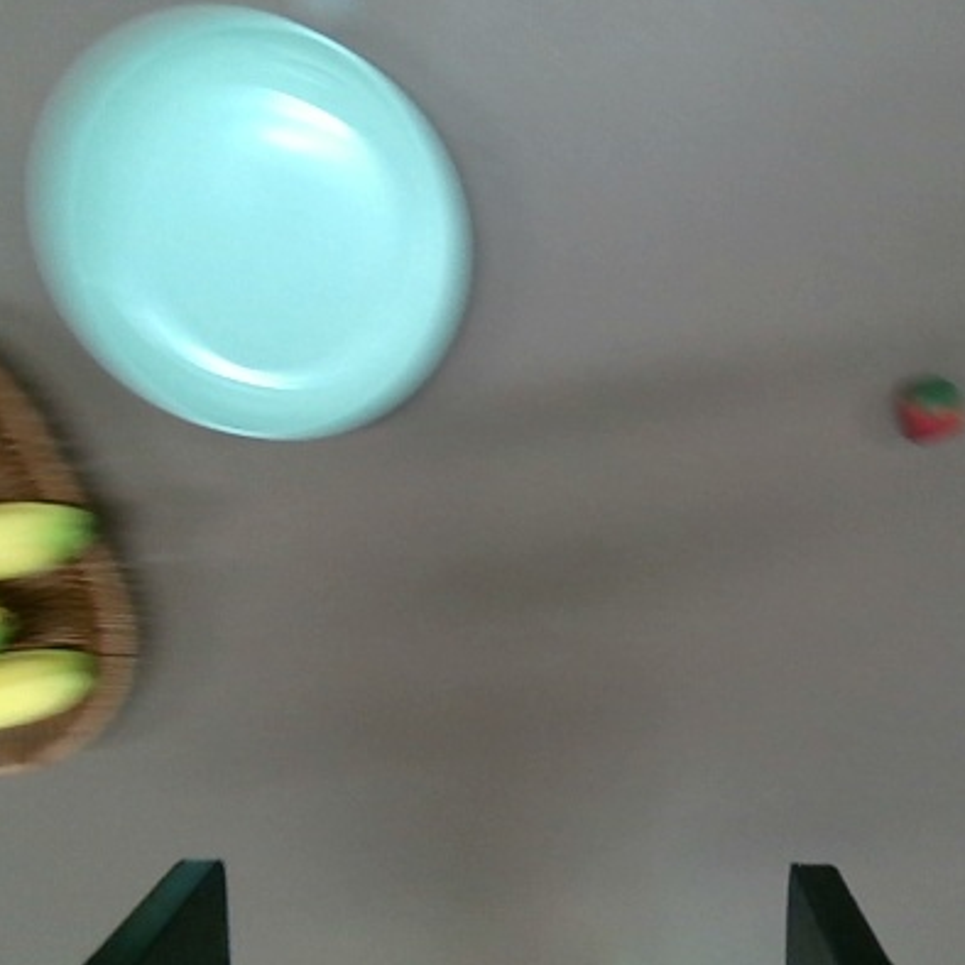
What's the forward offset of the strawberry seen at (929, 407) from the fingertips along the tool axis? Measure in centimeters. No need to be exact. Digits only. 35
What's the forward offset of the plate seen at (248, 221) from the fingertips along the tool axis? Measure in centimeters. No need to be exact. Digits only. 33
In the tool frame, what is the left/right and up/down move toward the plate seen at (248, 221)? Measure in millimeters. 152 to the left and 187 up
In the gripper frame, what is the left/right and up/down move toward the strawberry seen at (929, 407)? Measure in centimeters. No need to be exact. 20 to the right and 9 up
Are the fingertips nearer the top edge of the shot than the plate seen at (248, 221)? no
